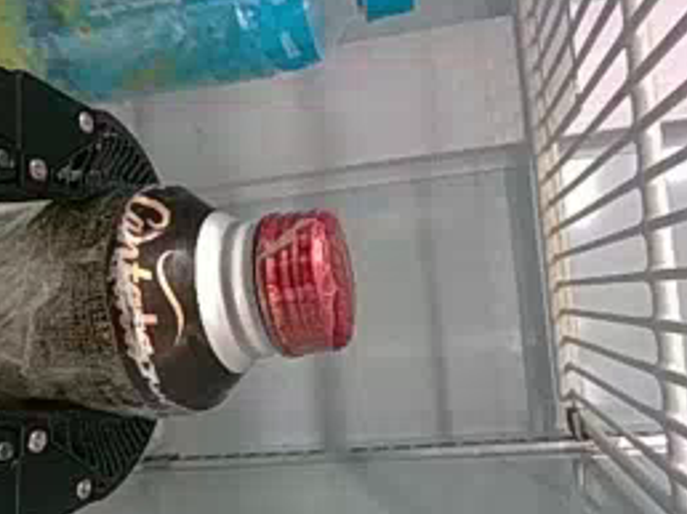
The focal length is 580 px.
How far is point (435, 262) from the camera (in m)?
0.396
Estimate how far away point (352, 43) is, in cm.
38.9
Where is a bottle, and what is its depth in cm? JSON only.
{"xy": [110, 302], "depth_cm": 13.4}
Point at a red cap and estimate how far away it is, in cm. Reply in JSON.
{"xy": [302, 257], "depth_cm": 14.2}
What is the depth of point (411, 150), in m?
0.384
